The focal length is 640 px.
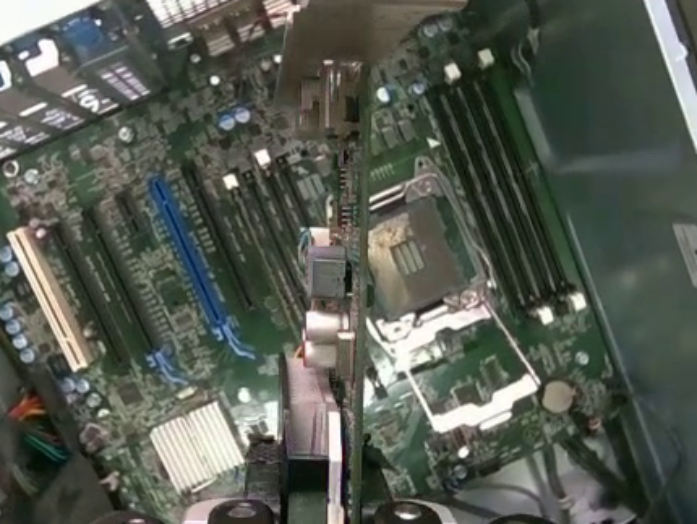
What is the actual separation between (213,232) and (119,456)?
146 millimetres

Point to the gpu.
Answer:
(328, 283)

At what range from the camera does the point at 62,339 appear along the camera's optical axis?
1.121 ft

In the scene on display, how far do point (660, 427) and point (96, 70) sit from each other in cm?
35.4

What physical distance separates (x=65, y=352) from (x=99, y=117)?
133 mm

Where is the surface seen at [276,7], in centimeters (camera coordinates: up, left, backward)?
(13.1, 3.8, -32.7)

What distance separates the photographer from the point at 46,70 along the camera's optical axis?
0.24 m

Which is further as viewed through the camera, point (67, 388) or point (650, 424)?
point (650, 424)

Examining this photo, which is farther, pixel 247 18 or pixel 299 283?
pixel 299 283

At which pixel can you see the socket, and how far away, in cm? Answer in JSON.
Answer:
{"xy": [414, 258], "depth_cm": 37.8}

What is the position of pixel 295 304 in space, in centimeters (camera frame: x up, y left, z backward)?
(-2.4, 3.1, -37.0)

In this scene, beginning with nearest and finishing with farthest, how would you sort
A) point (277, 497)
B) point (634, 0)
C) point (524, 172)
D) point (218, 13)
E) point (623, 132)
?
point (277, 497) < point (634, 0) < point (623, 132) < point (218, 13) < point (524, 172)

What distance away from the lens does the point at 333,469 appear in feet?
0.41

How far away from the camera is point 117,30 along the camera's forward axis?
0.24m

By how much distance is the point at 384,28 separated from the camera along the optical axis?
11.0 centimetres

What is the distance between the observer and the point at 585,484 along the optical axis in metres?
0.43

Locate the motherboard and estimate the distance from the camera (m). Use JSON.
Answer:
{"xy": [138, 192], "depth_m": 0.353}

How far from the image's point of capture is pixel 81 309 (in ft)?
1.16

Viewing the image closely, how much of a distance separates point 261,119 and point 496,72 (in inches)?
5.35

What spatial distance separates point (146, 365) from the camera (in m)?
0.36
